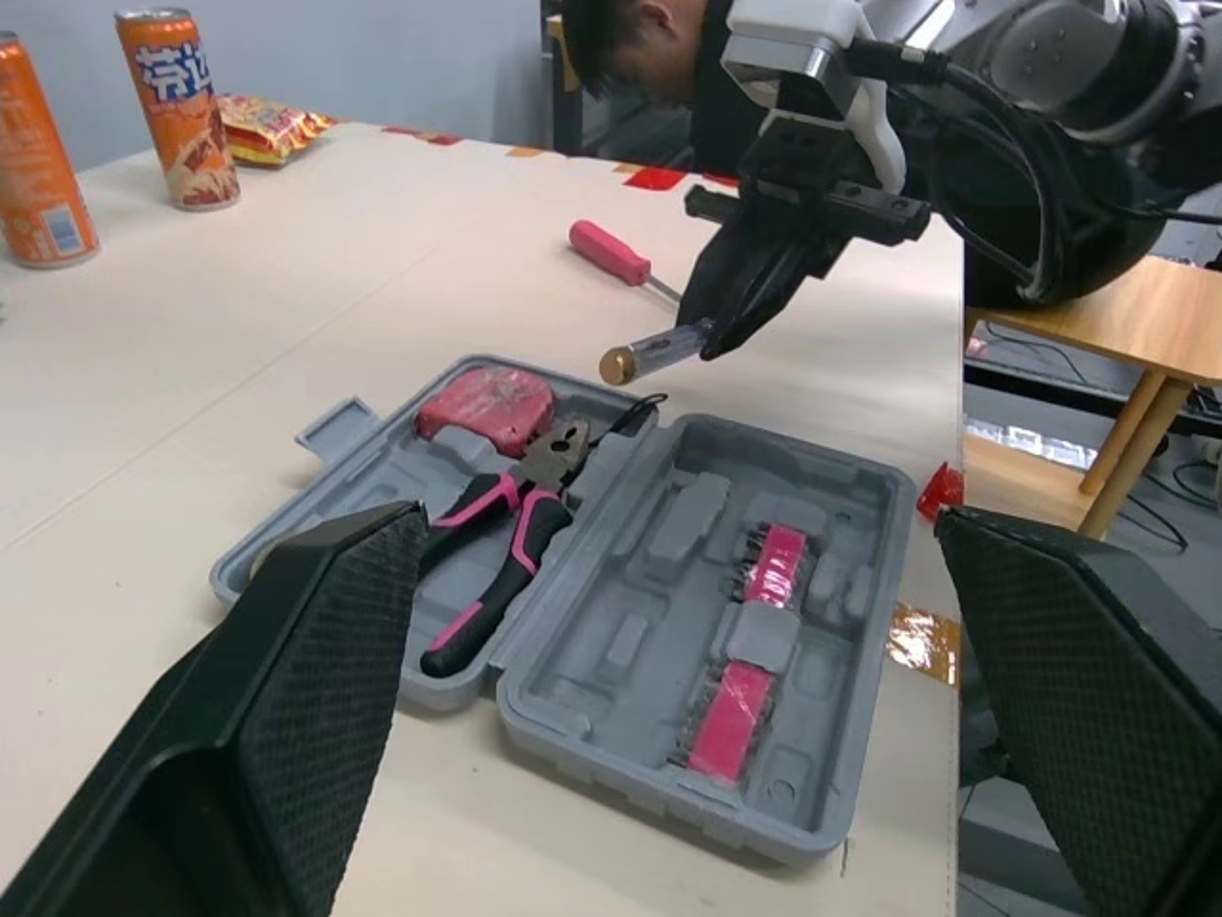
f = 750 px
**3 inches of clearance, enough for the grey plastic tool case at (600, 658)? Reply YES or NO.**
NO

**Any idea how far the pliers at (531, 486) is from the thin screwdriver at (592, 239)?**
~0.285 metres

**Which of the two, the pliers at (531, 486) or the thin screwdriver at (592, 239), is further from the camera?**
the thin screwdriver

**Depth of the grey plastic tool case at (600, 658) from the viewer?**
~0.279 metres

